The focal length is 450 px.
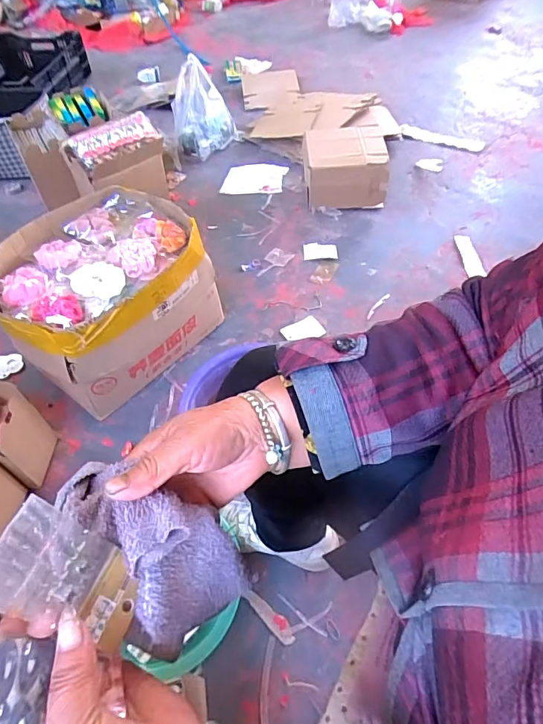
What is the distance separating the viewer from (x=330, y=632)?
69.4 cm

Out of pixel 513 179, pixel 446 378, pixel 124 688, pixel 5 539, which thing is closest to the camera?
pixel 5 539

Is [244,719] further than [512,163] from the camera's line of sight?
No

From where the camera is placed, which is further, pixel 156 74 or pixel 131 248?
pixel 156 74

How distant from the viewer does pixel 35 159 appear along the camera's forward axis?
4.077ft

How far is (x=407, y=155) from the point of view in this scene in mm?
1521

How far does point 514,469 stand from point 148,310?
2.232ft

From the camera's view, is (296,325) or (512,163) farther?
(512,163)

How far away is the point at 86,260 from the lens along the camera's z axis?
837mm

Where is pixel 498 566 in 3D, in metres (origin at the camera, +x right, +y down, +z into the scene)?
(0.102, 0.091, 0.213)

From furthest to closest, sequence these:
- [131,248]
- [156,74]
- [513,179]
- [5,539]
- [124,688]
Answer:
[156,74], [513,179], [131,248], [124,688], [5,539]

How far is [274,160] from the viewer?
1.55 m

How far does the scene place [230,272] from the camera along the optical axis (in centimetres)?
120.1

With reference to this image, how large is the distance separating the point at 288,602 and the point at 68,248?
2.451 ft

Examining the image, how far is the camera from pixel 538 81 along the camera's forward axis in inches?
74.91

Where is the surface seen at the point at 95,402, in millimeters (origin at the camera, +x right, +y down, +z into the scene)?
(-345, 77, 873)

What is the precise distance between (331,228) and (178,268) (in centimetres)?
63.1

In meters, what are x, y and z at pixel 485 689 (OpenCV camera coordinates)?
(0.089, 0.136, 0.200)

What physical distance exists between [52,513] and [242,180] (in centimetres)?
141.5

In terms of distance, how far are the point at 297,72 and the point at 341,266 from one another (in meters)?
1.39

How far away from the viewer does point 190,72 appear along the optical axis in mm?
1532

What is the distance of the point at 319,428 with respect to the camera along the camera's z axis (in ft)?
1.05

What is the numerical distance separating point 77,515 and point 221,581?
0.351 feet
